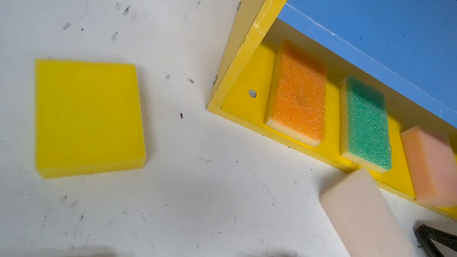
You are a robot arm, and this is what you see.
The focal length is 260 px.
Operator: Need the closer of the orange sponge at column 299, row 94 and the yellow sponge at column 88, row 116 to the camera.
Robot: yellow sponge
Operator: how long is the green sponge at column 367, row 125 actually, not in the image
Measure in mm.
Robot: 118
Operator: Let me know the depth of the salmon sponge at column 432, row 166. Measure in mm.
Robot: 362
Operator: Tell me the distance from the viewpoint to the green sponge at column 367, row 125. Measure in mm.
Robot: 343
